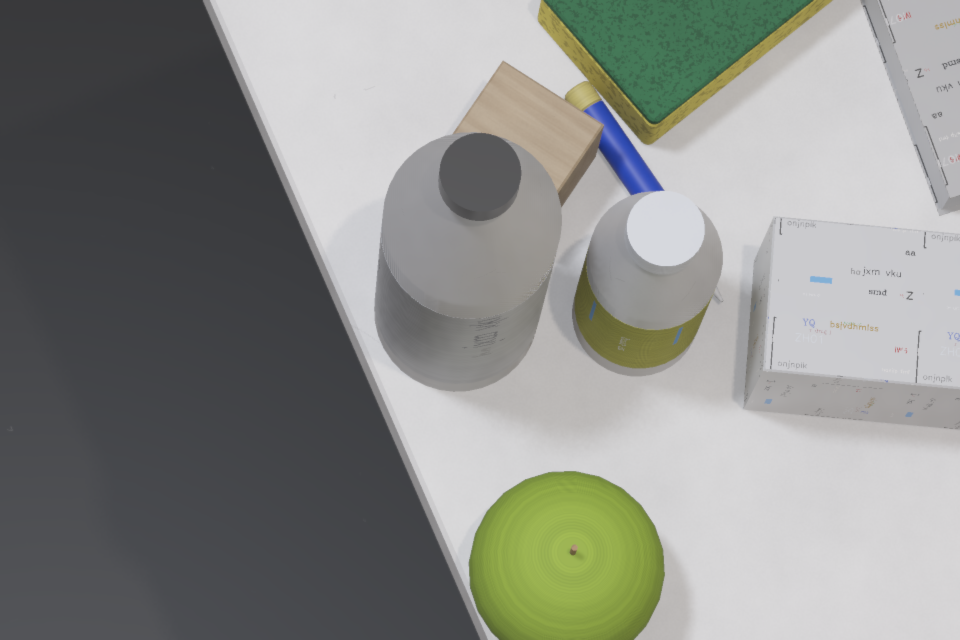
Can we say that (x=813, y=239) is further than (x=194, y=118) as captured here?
No

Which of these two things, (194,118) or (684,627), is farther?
(194,118)

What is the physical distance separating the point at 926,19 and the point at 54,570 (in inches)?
38.38

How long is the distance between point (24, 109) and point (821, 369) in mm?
1071

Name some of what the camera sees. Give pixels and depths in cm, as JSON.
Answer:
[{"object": "bottle", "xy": [646, 283], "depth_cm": 157.9}]

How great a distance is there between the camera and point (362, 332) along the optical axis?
168.8cm

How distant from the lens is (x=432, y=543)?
253.5 centimetres

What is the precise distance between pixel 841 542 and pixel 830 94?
0.193m

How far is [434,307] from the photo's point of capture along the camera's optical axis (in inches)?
61.25

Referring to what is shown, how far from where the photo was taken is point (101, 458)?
2538mm

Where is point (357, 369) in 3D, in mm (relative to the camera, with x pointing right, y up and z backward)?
(-77, -31, -2559)

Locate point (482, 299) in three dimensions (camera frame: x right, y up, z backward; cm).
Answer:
(0.1, 0.8, -153.8)

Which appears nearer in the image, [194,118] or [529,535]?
[529,535]

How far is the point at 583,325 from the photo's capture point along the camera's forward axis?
166.4 centimetres

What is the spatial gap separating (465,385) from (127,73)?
968mm

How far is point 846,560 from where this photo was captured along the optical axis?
5.495ft

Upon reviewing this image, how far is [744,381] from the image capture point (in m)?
1.691

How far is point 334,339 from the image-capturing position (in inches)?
100.91
